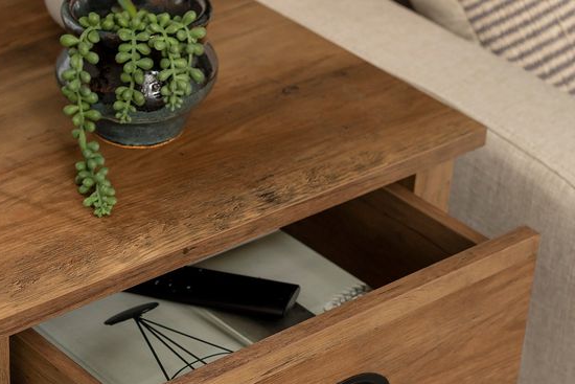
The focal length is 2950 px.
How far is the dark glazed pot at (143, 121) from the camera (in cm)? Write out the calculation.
Edge pixels: (56, 76), (218, 69)
Physical size ≈ 11.0 cm
Size in the image = √((218 − 56)² + (76 − 69)²) = 162 px
Depth = focal length × physical size / size in the image = 2950 × 11.0 / 162 = 200.3 cm
